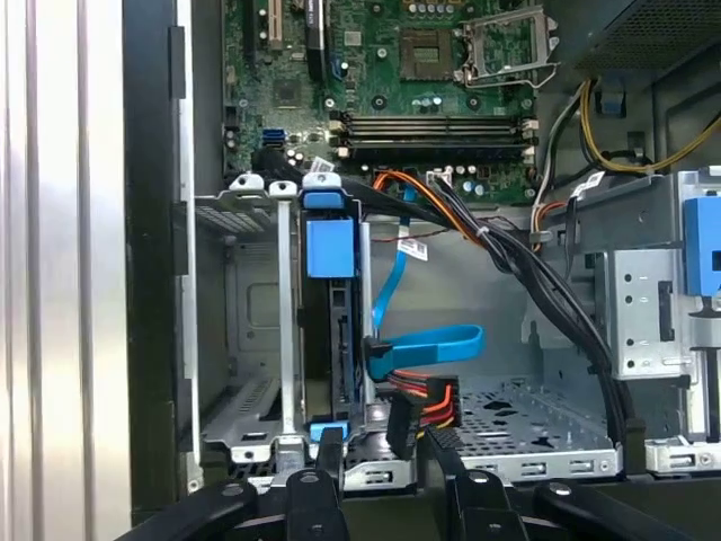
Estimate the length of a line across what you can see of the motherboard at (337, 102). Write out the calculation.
Real size ≈ 24.2 cm
Edge pixels: (225, 102), (534, 102)
Size in the image = 534 − 225 = 309 px
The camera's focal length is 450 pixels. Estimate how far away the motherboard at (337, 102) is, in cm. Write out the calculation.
Depth = focal length × real size ÷ size in the image = 450 × 24.2 ÷ 309 = 35.2 cm
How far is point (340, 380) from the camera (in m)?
0.21
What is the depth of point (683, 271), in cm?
20.9
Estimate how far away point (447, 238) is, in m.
0.37
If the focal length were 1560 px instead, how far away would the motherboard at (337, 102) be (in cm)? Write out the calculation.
Depth = focal length × real size ÷ size in the image = 1560 × 24.2 ÷ 309 = 122.2 cm
